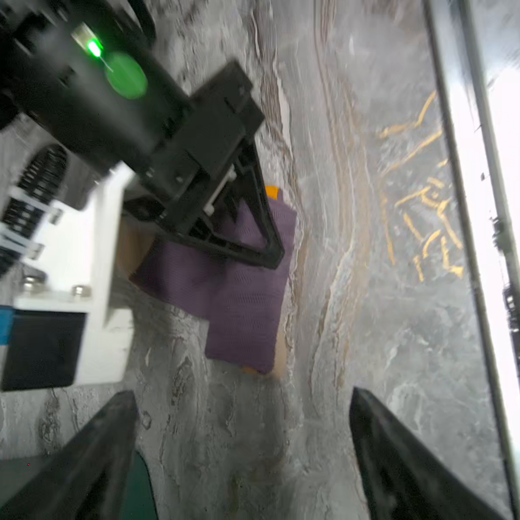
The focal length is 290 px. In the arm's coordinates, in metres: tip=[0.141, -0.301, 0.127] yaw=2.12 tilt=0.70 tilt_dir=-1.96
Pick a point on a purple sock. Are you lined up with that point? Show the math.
Purple sock: pixel (241, 292)
Spot straight below the gripper: (316, 337)
Gap right in the picture ~ -0.052 m
Gap up in the picture ~ 0.027 m
Picture right, in the arm's axes = (cos(yaw), sin(yaw)) = (cos(2.12), sin(2.12)) = (-0.522, 0.853)
Picture up, in the arm's axes = (-sin(yaw), cos(yaw)) = (-0.853, -0.522)
Move = gap right * picture right + gap up * picture up = -0.052 * (-0.522, 0.853) + 0.027 * (-0.853, -0.522) = (0.004, -0.058) m
New position = tip + move = (0.141, -0.301) + (0.004, -0.058) = (0.145, -0.359) m
Length of the move = sqrt(0.004**2 + (-0.058)**2) = 0.058 m
Lined up (within 0.02 m)? 0.058 >= 0.02, so no
